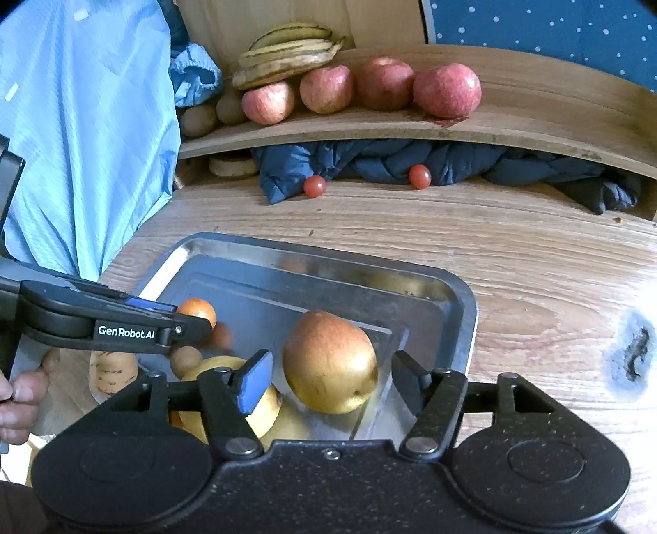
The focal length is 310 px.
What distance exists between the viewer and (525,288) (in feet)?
0.669

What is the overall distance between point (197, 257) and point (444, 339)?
0.258 meters

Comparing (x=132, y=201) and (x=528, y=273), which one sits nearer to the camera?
(x=528, y=273)

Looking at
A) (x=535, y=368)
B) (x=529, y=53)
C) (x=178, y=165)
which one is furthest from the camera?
(x=178, y=165)

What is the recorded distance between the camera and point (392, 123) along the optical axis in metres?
0.281

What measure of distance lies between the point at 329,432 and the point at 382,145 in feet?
0.901

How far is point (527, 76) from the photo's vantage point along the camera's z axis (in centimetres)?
24.5

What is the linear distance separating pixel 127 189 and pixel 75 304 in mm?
314

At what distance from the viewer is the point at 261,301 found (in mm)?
253

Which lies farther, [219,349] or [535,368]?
[219,349]

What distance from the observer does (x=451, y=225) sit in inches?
10.41

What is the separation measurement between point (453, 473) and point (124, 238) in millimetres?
474

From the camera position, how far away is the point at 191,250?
1.030 ft

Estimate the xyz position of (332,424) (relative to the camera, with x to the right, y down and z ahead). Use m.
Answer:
(0.000, 0.088, 0.176)

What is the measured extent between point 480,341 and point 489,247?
0.092m

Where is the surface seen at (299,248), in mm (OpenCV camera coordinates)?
(-28, -30, 263)

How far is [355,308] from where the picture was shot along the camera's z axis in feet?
0.749

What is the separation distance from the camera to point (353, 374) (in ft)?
0.434

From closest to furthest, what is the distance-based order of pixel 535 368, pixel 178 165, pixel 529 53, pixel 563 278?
pixel 535 368 → pixel 563 278 → pixel 529 53 → pixel 178 165

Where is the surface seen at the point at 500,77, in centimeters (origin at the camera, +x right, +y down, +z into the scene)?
(19.9, -24.3, 26.2)

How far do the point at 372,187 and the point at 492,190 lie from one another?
0.437 ft

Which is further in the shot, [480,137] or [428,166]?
[428,166]

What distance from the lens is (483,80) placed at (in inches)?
10.80
